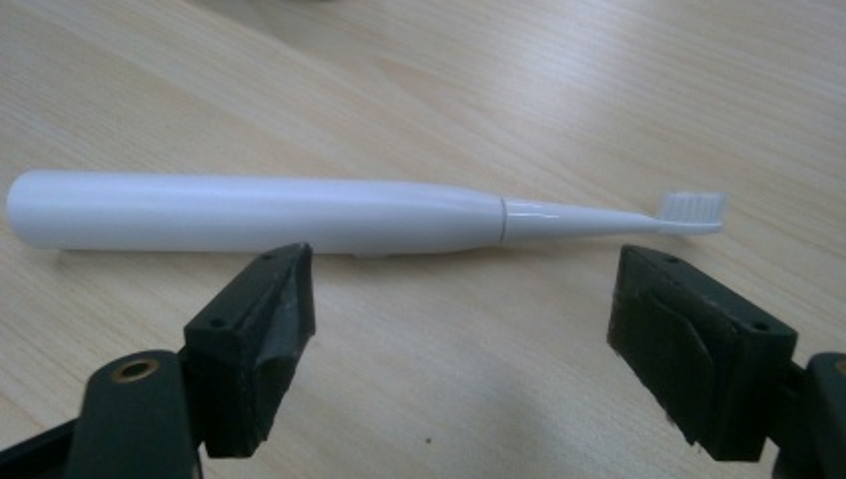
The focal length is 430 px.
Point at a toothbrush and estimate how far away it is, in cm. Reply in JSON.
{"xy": [74, 210], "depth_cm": 13.5}
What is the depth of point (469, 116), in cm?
19.9
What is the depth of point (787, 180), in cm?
19.6
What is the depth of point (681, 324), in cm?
7.6
